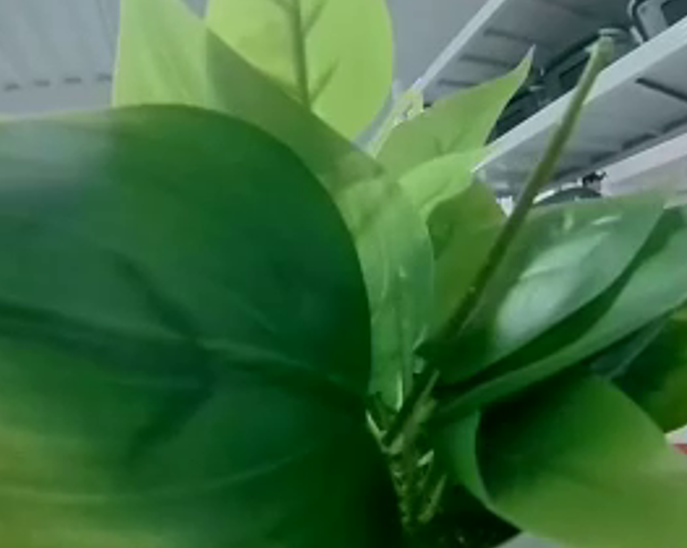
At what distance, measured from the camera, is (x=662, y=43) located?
581mm

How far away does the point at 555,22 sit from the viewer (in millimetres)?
1122

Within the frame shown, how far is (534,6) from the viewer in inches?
41.06

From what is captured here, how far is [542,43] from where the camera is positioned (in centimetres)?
124.5

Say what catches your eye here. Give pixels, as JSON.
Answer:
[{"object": "leaves", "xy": [139, 364]}]

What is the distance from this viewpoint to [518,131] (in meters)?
1.04

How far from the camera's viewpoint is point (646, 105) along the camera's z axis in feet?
2.86
